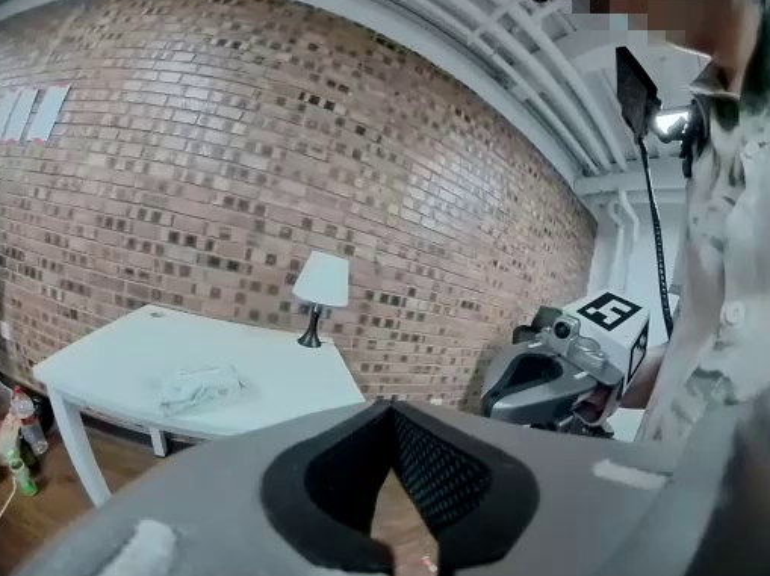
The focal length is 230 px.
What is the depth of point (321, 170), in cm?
85.8
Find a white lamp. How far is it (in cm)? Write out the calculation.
Position in the image: (324, 278)
Edges: (301, 299), (347, 299)
Size in the image = 347 − 301 = 46 px
Real size ≈ 16.0 cm
Distance = focal length × real size ÷ size in the image = 230 × 16.0 ÷ 46 = 80.0 cm
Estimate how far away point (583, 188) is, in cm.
161.4
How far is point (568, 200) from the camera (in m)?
1.645
